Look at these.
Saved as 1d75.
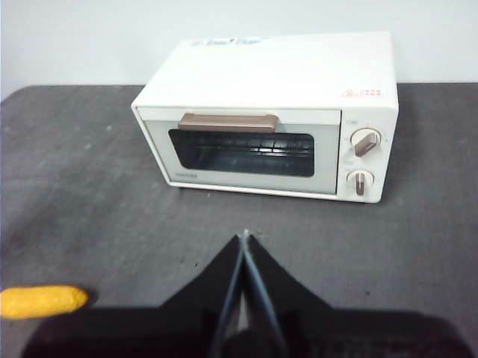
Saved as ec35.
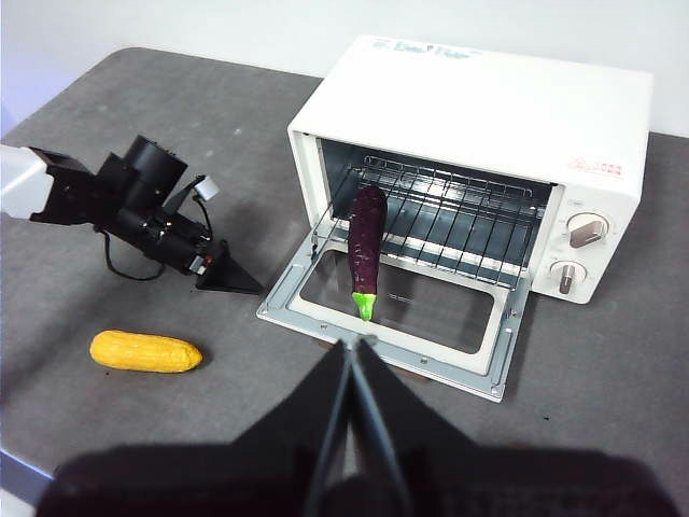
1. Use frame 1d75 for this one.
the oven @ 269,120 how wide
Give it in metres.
Roughly 0.355 meters
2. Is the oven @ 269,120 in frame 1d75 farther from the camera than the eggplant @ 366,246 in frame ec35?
No
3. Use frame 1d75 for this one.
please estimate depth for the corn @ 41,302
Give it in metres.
Roughly 0.465 meters
